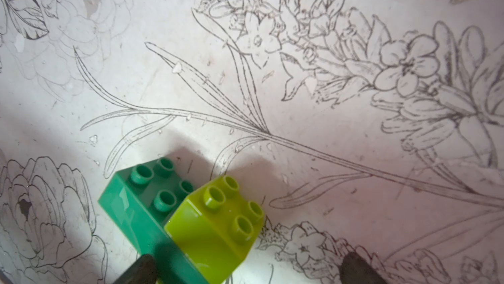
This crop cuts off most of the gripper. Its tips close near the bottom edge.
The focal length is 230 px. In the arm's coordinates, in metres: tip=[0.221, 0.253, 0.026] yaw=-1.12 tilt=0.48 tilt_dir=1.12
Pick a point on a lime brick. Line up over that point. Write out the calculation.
Lime brick: at (221, 230)
Spot straight below the gripper: (263, 241)
Error right in the picture ~ -0.009 m
Error up in the picture ~ 0.018 m
Picture right, in the arm's axes = (cos(yaw), sin(yaw)) = (cos(-1.12), sin(-1.12)) = (0.436, -0.900)
Picture up, in the arm's axes = (-sin(yaw), cos(yaw)) = (0.900, 0.436)
Move = error right * picture right + error up * picture up = -0.009 * (0.436, -0.900) + 0.018 * (0.900, 0.436) = (0.012, 0.016) m
Target = tip + move = (0.221, 0.253) + (0.012, 0.016) = (0.233, 0.269) m
Distance to move = sqrt(0.012**2 + 0.016**2) = 0.02000 m
Lined up before the move (within 0.02 m)? 0.02000 >= 0.02, so no
